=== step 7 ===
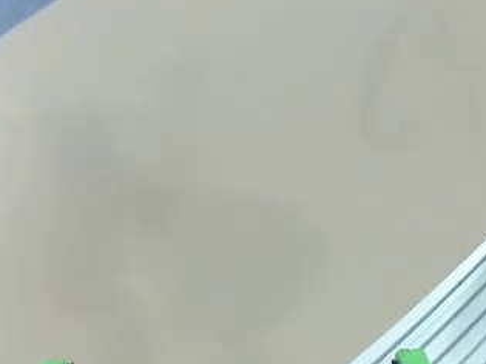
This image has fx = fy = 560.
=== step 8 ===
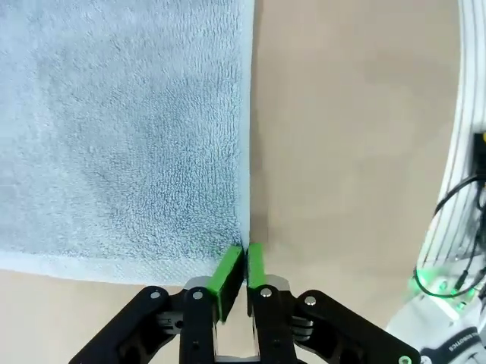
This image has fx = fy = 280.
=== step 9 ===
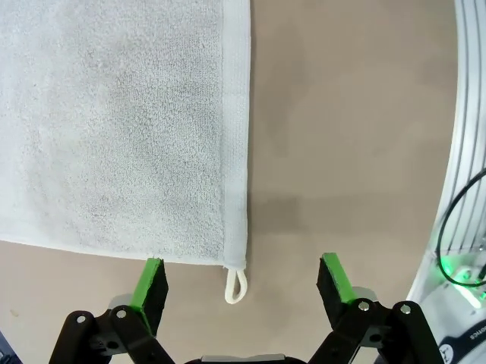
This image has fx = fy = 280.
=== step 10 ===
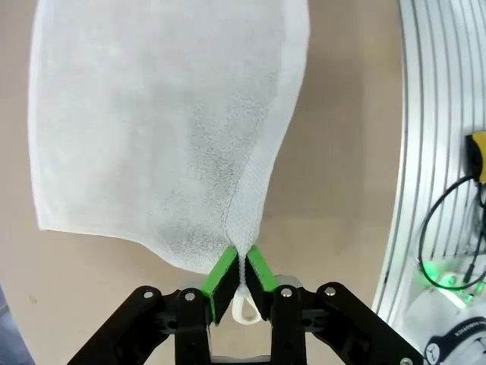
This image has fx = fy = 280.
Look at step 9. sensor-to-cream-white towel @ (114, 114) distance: 175 mm.
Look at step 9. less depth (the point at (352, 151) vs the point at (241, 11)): The point at (241, 11).
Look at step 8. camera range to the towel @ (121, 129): 139 mm.
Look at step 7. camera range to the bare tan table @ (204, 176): 657 mm.
